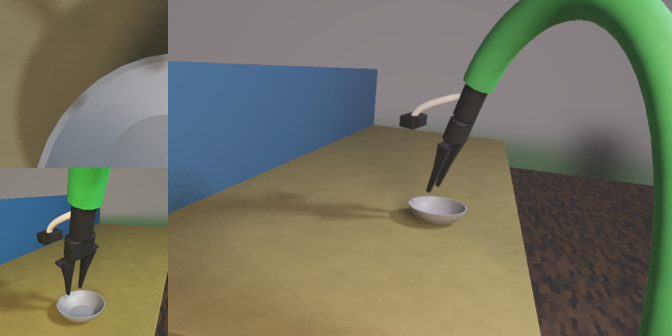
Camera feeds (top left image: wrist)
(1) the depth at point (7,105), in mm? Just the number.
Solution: 205
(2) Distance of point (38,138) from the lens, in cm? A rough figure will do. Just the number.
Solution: 21
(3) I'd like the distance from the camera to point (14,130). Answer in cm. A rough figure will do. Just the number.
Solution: 20
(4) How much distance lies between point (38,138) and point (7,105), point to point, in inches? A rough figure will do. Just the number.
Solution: 1
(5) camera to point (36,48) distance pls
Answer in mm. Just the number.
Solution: 204
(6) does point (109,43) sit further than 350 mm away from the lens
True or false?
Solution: false
